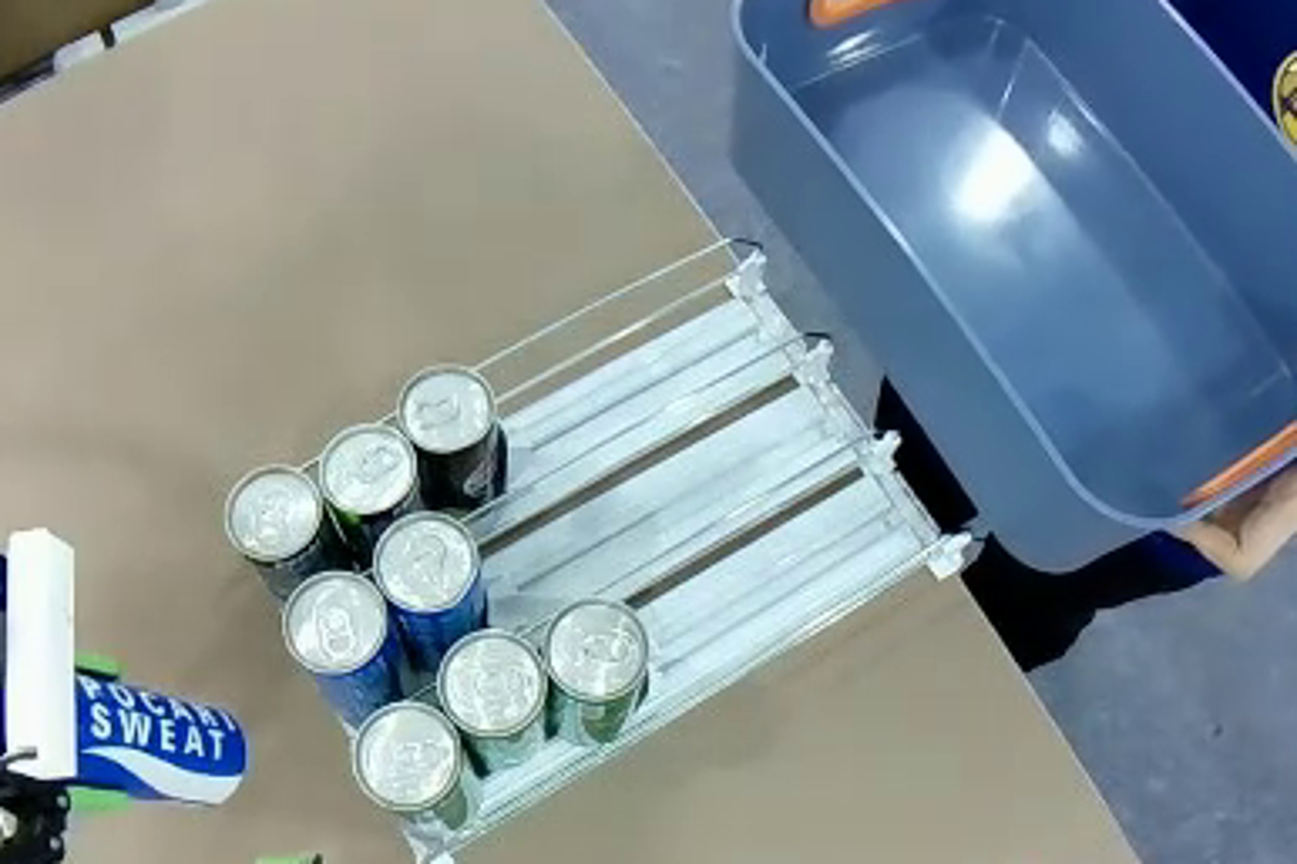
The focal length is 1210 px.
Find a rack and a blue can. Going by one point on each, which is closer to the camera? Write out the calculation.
Rack: pixel (700, 479), depth: about 75.5 cm
Blue can: pixel (337, 620), depth: about 57.3 cm
Depths: 57.3 < 75.5
Closer to the camera: blue can
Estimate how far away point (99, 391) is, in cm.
75.7
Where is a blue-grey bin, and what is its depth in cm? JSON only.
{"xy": [1083, 250], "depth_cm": 55.9}
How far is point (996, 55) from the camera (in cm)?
58.6
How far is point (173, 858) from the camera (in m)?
0.667
